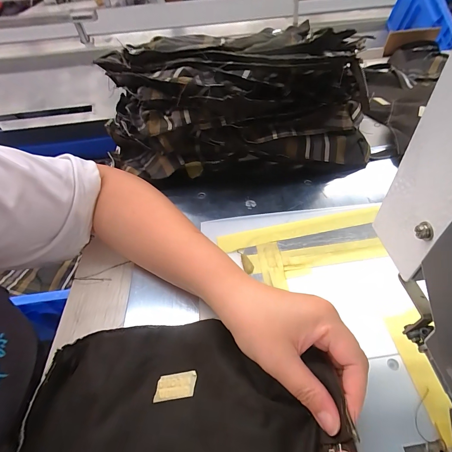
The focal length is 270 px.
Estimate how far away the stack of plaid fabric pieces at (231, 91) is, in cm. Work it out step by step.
Edges: (106, 127), (369, 105)
Physical size ≈ 35.7 cm
Size in the image = √((369 - 106)² + (127 - 105)²) = 264 px
Depth = focal length · physical size / size in the image = 270 · 35.7 / 264 = 36.5 cm
